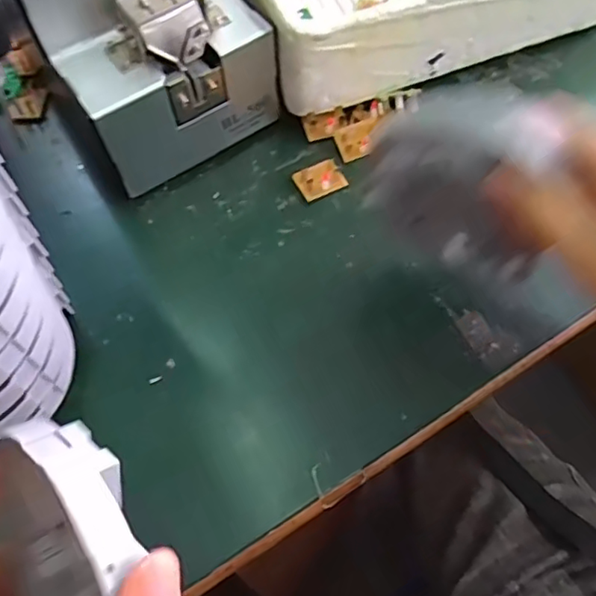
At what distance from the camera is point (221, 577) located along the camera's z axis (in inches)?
11.18

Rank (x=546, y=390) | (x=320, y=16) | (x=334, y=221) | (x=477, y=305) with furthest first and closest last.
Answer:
(x=546, y=390), (x=320, y=16), (x=334, y=221), (x=477, y=305)

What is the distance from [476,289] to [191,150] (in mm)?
206

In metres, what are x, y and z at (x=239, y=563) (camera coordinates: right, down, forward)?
(-0.029, 0.131, 0.288)

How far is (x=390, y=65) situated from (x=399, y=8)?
0.044 meters

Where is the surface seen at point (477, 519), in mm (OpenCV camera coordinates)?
(152, 188, 494)

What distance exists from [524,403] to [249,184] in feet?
3.087

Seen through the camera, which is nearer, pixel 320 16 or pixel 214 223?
pixel 214 223

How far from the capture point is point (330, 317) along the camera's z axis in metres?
0.386

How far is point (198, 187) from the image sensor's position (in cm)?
39.6

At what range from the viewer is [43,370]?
0.291m

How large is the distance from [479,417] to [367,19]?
383 mm

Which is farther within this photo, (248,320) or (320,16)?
(320,16)

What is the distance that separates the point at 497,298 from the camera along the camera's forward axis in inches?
13.38

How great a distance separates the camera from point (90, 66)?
0.337 meters

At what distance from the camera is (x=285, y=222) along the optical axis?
0.380m

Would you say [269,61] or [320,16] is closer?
[269,61]

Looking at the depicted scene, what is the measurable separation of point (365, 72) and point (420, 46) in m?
0.041

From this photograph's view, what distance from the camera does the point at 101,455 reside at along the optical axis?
195mm

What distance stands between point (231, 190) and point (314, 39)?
110mm

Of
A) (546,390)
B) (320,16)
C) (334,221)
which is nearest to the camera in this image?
(334,221)

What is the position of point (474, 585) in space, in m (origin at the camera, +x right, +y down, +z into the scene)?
(0.142, 0.231, 0.468)

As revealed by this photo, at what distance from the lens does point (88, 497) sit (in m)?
0.181
